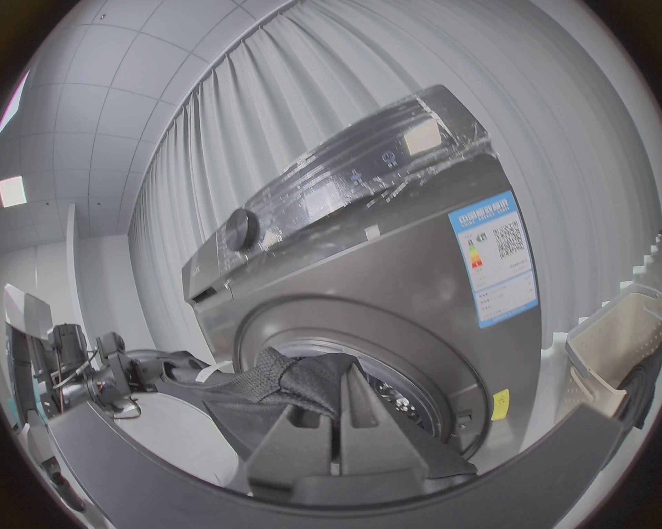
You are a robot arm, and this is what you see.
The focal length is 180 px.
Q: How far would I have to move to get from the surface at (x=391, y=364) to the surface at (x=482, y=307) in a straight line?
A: 0.120 m
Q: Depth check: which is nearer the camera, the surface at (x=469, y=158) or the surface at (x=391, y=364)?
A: the surface at (x=469, y=158)
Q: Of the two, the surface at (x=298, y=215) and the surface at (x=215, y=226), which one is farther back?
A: the surface at (x=215, y=226)
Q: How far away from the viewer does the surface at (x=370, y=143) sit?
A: 0.154 m
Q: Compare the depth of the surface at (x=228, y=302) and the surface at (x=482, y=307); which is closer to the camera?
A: the surface at (x=482, y=307)
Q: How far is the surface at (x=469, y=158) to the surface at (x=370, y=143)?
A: 0.092 m
